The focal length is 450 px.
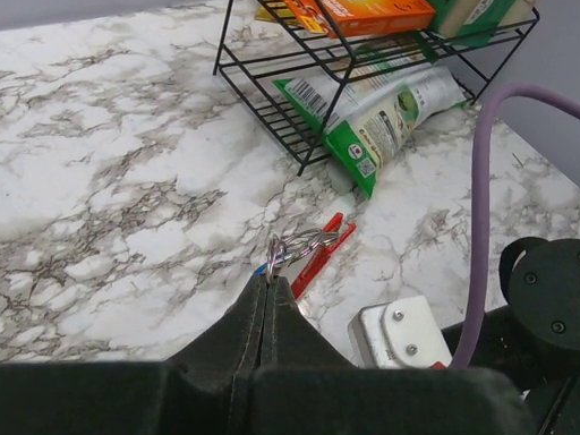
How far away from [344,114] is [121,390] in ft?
1.714

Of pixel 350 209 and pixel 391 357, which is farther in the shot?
pixel 350 209

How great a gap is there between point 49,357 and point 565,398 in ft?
1.728

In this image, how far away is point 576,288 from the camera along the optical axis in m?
0.219

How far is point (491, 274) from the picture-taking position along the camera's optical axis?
22.05 inches

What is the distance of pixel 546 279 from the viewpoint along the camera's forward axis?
22.6 centimetres

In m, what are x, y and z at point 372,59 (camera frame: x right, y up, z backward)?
(0.099, 0.190, -0.538)

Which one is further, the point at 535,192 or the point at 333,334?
the point at 535,192

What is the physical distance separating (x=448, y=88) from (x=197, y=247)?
1.331 ft

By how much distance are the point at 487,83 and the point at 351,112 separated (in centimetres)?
36.4

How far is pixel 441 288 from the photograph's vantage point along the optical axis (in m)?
0.521

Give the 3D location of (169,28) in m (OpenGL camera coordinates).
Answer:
(-0.175, 0.273, -0.646)

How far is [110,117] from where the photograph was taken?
512mm

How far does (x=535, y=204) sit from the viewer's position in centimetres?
68.3

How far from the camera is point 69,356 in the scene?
35.1 centimetres

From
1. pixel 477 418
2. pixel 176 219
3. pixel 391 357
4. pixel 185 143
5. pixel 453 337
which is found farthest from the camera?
pixel 185 143

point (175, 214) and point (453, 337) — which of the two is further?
point (175, 214)

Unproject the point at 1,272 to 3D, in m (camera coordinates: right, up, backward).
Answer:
(-0.246, -0.047, -0.372)

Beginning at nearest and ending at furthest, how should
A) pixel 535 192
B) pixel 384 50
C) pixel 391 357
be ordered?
pixel 391 357, pixel 384 50, pixel 535 192

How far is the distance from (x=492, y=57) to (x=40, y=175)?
759 mm

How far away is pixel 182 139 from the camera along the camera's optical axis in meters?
0.527

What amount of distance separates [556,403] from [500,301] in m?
0.123

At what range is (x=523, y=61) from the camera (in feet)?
2.564
